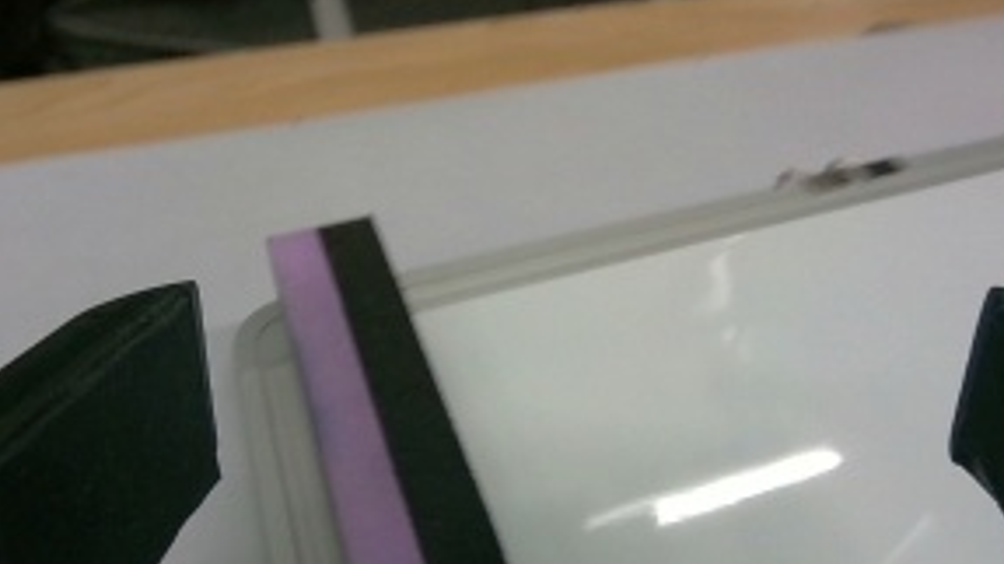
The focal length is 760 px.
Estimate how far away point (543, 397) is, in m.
0.223
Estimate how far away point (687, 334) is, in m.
0.242
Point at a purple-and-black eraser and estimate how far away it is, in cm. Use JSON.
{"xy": [425, 562], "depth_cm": 13.8}
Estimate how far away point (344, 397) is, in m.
0.160
